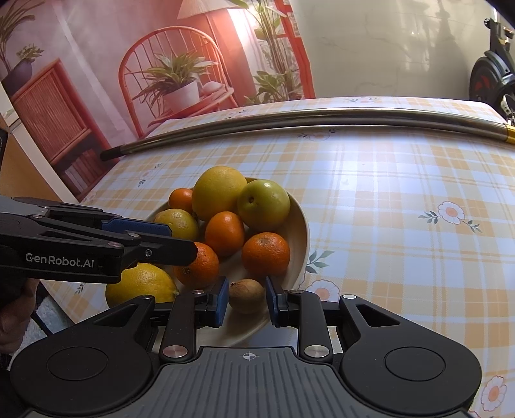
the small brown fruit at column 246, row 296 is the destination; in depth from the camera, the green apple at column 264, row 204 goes closer
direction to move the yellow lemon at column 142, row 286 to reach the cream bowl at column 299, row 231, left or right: right
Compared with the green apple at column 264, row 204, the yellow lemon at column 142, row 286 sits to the left in the photo.
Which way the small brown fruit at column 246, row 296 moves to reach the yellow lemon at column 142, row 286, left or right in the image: left.
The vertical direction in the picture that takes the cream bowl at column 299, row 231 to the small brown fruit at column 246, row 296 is down.
